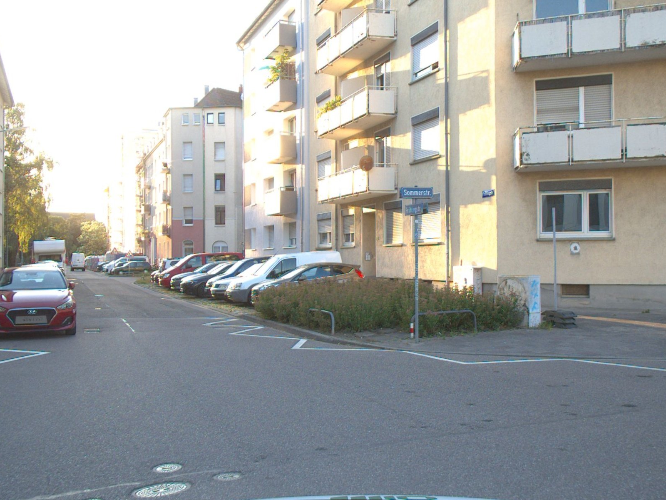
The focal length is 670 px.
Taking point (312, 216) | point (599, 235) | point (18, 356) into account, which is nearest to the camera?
point (18, 356)

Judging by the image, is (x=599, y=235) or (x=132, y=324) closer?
(x=132, y=324)

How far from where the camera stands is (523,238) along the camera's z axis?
19492 millimetres

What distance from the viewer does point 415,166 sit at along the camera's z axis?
24.3 meters

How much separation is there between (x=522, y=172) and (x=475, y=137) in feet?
6.83

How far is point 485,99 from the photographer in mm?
20340

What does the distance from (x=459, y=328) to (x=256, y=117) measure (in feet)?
103

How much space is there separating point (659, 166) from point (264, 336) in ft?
38.9

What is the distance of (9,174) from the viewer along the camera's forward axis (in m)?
59.6

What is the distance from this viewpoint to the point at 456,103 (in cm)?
2183

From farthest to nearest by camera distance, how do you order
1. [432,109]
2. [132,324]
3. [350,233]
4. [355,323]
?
[350,233] > [432,109] > [132,324] > [355,323]

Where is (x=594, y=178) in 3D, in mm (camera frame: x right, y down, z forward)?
(7394, -1936, 18856)

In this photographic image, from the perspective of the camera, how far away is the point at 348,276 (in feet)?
64.3

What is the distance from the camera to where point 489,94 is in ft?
66.0

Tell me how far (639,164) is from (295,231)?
21683mm

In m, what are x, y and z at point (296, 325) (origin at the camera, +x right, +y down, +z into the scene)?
(-0.86, 1.70, 16.03)

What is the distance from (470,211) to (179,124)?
196ft

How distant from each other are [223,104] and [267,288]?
6185cm

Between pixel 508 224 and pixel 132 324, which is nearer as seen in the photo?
pixel 132 324

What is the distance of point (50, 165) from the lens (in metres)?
67.7

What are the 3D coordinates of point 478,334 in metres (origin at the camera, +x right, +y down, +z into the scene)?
(2.96, 1.64, 13.60)

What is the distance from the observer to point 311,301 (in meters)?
15.9

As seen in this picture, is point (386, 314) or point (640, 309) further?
point (640, 309)
